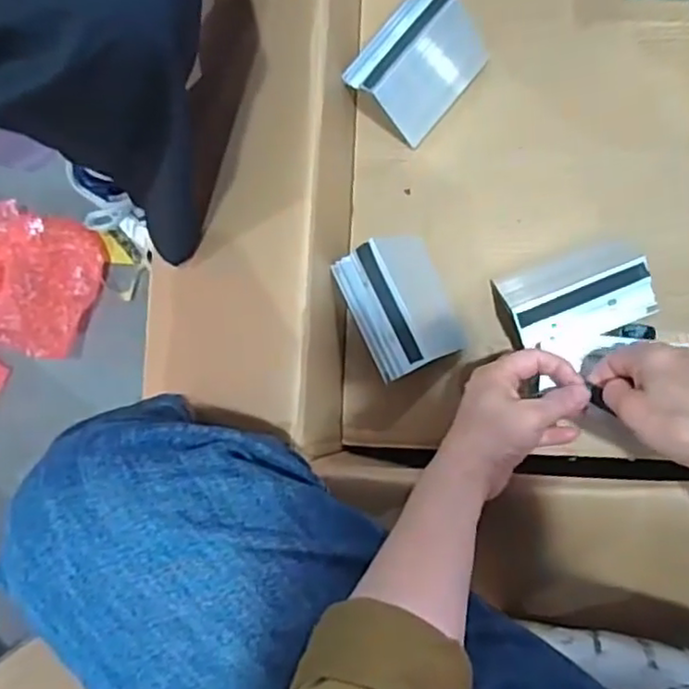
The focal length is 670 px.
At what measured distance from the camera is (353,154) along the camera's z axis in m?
0.634

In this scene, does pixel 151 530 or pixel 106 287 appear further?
pixel 106 287

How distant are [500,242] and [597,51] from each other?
0.201 meters

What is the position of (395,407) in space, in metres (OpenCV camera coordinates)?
(0.047, 0.056, 0.605)

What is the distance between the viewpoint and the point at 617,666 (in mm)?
505

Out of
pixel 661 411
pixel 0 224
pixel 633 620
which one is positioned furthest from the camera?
pixel 0 224

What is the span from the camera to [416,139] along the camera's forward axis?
0.611m

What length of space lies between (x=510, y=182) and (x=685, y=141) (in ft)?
0.532

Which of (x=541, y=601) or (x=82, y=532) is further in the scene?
(x=541, y=601)

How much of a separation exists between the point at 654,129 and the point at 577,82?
8.2 centimetres

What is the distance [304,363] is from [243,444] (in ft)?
0.372

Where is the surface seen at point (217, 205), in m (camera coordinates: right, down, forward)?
(-0.116, -0.129, 0.628)

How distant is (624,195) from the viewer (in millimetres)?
590

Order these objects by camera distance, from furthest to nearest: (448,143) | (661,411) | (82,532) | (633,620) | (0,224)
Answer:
(0,224) > (448,143) > (633,620) > (661,411) > (82,532)

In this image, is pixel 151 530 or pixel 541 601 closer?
pixel 151 530

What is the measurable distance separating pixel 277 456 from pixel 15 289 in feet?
1.625

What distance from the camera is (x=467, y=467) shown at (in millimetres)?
419

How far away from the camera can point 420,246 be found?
0.605 metres

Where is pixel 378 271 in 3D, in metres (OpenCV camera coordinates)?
(0.029, -0.061, 0.554)

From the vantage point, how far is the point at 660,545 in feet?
1.619

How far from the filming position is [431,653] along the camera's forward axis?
0.329m

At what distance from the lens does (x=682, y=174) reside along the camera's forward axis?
0.580 m

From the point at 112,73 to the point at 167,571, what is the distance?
26.8cm
